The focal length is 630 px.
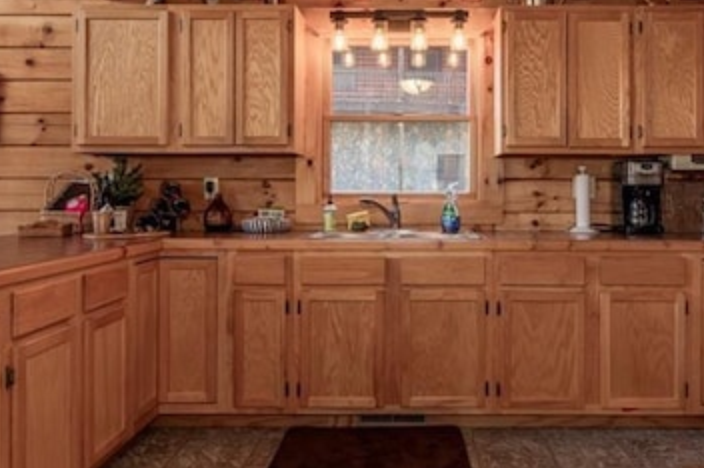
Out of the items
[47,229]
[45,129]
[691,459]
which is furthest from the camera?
[45,129]

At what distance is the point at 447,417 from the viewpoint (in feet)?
10.4

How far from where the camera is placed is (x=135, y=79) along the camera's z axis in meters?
3.46

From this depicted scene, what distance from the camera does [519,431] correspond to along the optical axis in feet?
10.1

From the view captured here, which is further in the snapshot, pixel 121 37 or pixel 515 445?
pixel 121 37

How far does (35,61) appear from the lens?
388 centimetres

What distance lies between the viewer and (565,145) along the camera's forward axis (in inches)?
130

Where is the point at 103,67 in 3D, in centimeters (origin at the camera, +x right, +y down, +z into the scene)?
(-130, -89, 346)

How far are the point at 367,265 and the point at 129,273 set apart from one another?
1082 millimetres

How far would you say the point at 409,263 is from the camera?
3120 millimetres

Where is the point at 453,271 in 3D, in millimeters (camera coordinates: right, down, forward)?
(507, 183, 3092)

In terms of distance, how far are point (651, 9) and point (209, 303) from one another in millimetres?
2759

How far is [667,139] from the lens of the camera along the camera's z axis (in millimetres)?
3237

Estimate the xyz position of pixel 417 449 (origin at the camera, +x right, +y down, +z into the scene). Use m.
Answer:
(0.30, 0.98, 2.87)

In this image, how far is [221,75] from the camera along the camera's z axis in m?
3.43

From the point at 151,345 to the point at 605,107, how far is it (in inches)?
103

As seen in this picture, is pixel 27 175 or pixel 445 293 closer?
pixel 445 293

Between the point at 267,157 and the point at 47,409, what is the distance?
6.41ft

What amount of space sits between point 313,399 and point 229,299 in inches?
25.5

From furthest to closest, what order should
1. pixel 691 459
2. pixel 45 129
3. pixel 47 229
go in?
pixel 45 129 > pixel 47 229 > pixel 691 459

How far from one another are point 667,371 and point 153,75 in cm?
305

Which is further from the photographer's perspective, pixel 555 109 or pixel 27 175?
pixel 27 175

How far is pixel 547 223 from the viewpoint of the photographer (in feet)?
12.1
